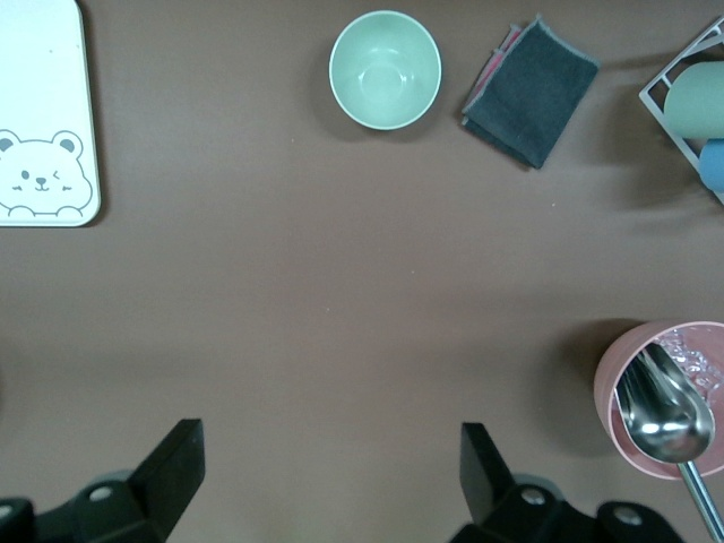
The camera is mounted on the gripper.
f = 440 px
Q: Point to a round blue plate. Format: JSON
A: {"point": null}
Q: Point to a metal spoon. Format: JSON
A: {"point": [666, 415]}
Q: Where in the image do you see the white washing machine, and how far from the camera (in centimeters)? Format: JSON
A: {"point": null, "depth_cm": null}
